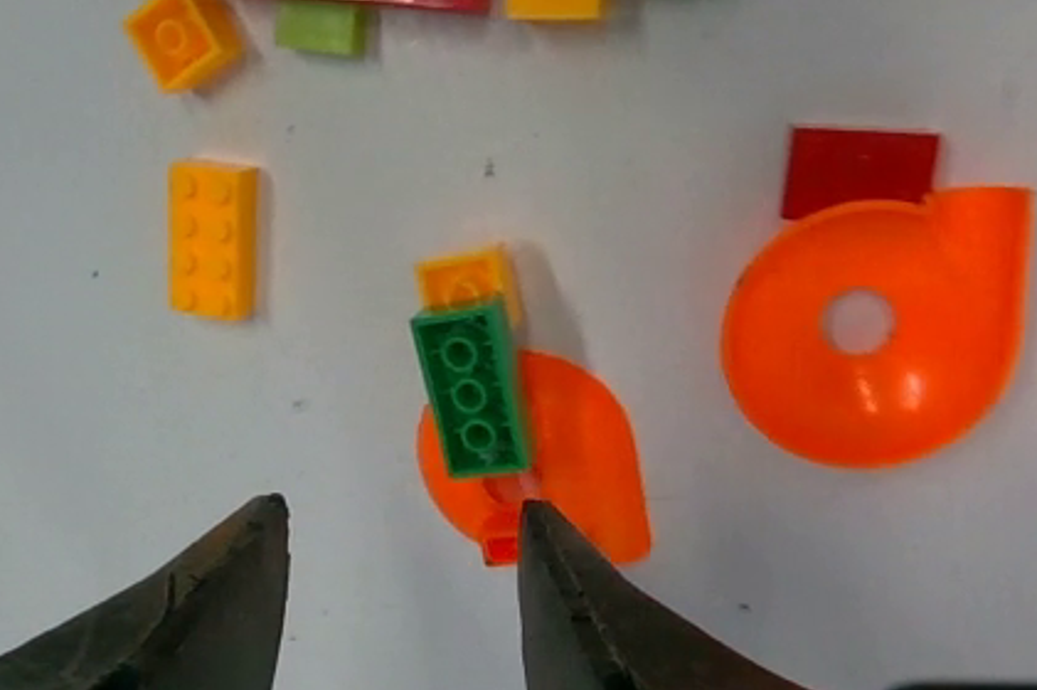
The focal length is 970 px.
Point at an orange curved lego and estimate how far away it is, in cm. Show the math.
Position in the image: (947, 257)
Endpoints: (725, 327), (1023, 327)
Size in the image = 1023 - 725 = 298 px
Real size ≈ 4.7 cm
Depth = focal length · real size / size in the image = 970 · 4.7 / 298 = 15.3 cm
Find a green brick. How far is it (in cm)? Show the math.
Position in the image: (466, 343)
Endpoints: (457, 310), (490, 474)
Size in the image = √((490 - 457)² + (474 - 310)²) = 167 px
Real size ≈ 3.2 cm
Depth = focal length · real size / size in the image = 970 · 3.2 / 167 = 18.6 cm
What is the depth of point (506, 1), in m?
0.163
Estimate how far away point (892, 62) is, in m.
0.164
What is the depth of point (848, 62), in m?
0.166
